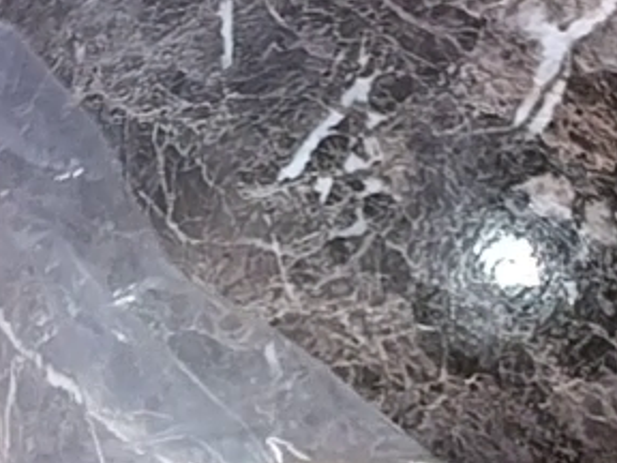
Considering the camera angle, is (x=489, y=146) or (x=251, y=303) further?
(x=251, y=303)

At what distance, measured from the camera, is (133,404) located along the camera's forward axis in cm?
21.6

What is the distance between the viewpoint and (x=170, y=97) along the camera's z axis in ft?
0.84

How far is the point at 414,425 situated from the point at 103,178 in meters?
0.16

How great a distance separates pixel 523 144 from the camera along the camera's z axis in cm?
17.1

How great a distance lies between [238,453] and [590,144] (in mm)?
119

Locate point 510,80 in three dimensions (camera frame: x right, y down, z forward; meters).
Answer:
(0.051, -0.039, 0.179)

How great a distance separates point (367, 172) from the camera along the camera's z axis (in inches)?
7.73

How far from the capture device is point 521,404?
152 mm

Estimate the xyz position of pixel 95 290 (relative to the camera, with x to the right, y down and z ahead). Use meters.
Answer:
(-0.073, 0.020, 0.243)

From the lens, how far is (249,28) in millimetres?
244

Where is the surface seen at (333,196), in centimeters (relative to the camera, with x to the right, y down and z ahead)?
(0.7, -1.0, 20.0)

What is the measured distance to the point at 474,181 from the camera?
17.6 centimetres

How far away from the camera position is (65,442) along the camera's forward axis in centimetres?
22.8

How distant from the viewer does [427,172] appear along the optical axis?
0.18 metres

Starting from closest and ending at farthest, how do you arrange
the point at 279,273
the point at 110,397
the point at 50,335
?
the point at 279,273 < the point at 110,397 < the point at 50,335

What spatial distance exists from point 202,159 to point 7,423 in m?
0.12

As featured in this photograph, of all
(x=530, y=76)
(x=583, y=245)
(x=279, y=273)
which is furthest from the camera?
(x=279, y=273)

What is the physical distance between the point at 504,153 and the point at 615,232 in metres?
0.04

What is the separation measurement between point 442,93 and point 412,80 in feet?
0.04

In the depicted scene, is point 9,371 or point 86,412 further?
point 9,371

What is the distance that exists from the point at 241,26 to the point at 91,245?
93 mm

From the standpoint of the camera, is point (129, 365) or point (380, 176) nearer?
point (380, 176)
